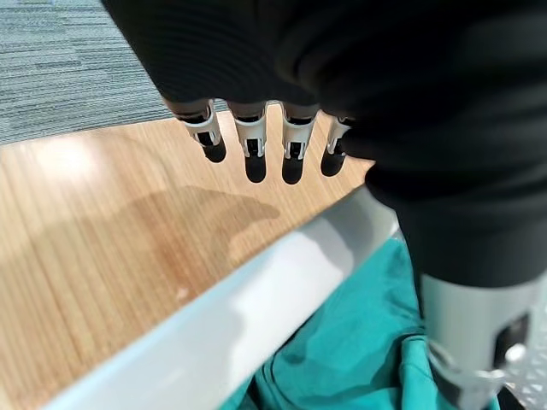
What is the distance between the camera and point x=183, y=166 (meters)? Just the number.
0.192
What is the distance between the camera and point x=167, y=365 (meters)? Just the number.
0.077
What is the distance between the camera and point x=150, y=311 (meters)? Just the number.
0.152
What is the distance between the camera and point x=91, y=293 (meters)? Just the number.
0.142
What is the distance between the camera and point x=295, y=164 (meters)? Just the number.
0.163
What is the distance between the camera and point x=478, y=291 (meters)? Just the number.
0.059
